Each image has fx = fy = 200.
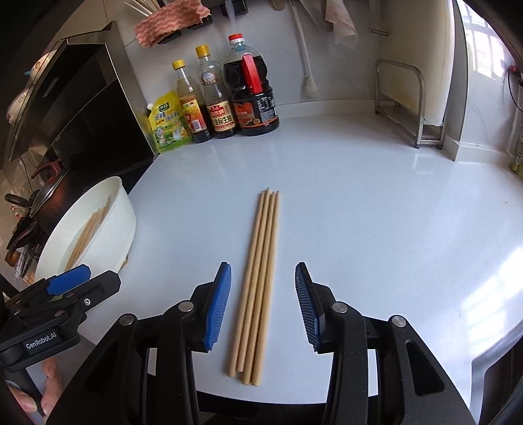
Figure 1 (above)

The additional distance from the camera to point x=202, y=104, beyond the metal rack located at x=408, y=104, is 16.5 centimetres.
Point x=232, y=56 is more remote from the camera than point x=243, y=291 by 13.9 centimetres.
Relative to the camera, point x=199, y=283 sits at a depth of 21.5 centimetres.
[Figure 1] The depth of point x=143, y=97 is 45.1 centimetres.
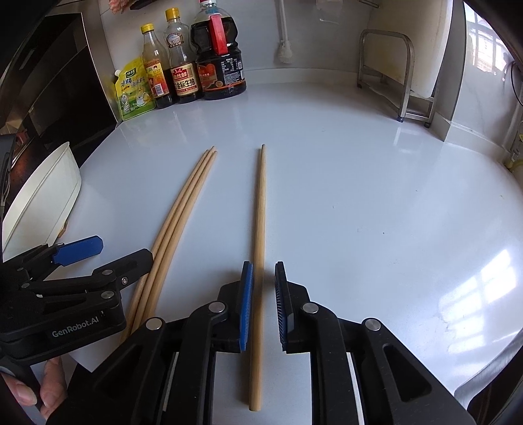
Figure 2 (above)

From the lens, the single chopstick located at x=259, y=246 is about 14.5 centimetres away.
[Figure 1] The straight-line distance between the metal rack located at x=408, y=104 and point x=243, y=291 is 46.0 centimetres.
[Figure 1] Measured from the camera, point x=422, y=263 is 16.5 centimetres away.
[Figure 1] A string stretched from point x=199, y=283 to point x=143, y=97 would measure 59.6 centimetres.
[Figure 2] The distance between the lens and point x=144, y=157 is 25.5 centimetres.
